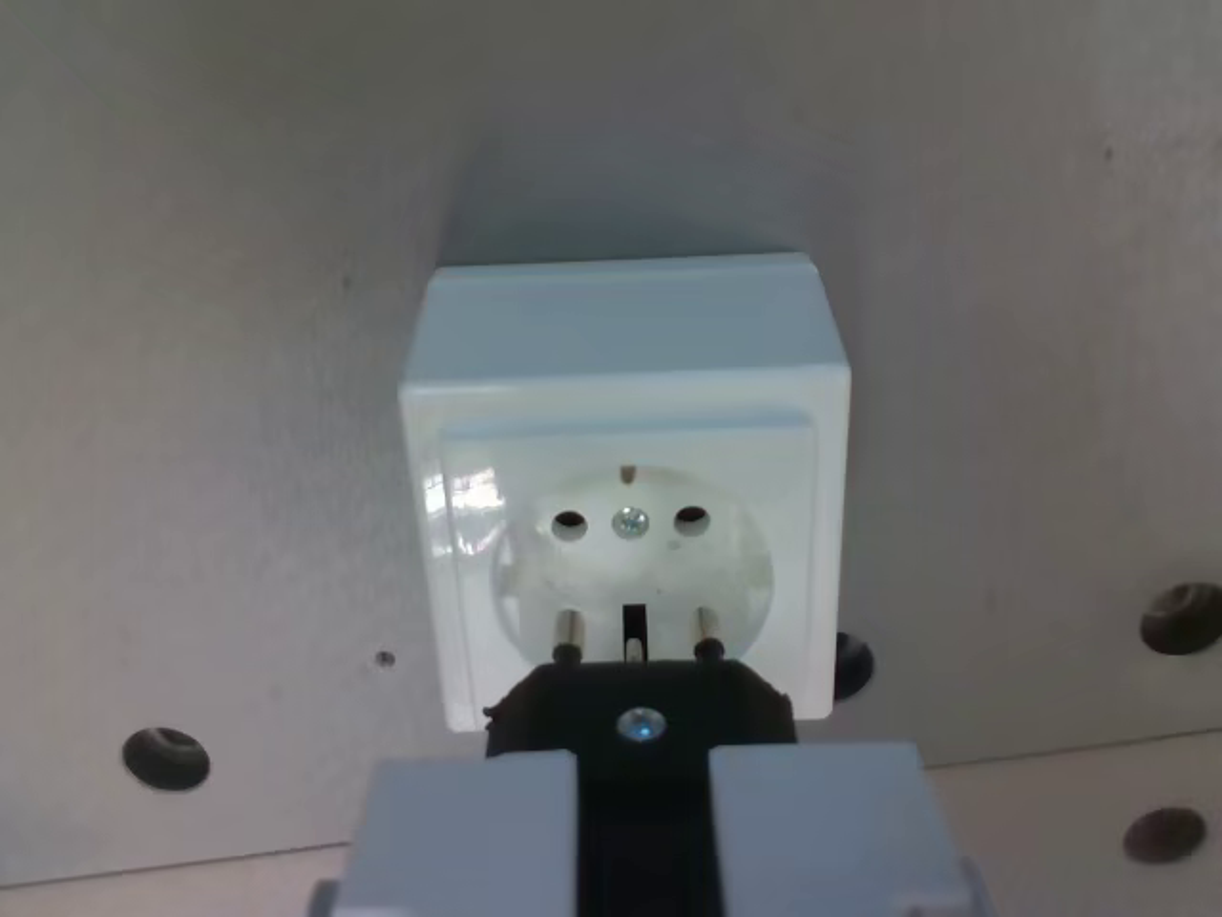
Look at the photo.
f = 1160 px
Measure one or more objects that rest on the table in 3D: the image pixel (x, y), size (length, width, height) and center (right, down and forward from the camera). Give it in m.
- white power socket: [667, 438]; [0.059, 0.057, 0.050]; [0.003, 0.002, 0.185] m

